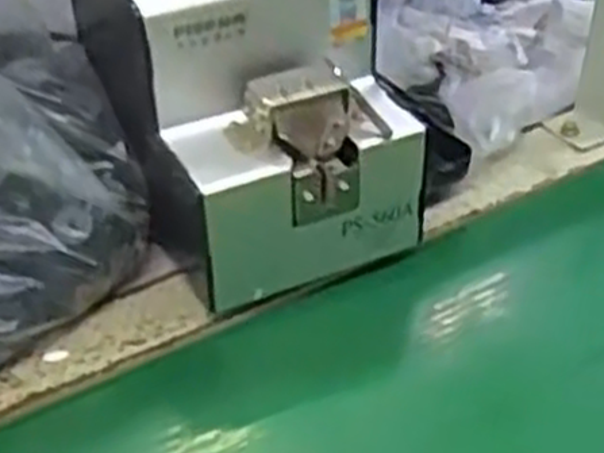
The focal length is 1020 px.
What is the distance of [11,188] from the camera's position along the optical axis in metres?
0.49

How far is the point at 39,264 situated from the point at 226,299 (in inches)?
3.60

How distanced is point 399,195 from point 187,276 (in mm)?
122

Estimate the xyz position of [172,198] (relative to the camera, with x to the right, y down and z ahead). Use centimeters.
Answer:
(-7.0, -1.4, 56.5)

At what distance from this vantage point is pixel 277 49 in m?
0.53

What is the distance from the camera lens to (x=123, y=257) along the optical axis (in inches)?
20.79

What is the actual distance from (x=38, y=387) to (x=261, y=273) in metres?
0.12

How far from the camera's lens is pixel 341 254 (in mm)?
541

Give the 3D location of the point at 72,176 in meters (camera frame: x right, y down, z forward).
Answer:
(-0.111, -0.023, 0.507)

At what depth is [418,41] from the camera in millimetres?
687

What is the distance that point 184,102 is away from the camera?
0.51 meters

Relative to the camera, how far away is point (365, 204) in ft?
1.75

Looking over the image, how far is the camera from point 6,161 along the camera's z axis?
1.608ft

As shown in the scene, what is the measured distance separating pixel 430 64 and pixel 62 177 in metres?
0.29

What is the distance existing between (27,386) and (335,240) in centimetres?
16.9

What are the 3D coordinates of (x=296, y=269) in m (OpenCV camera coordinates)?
(-0.003, 0.023, 0.532)

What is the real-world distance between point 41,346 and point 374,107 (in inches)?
8.04

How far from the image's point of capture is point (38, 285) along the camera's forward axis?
499 mm
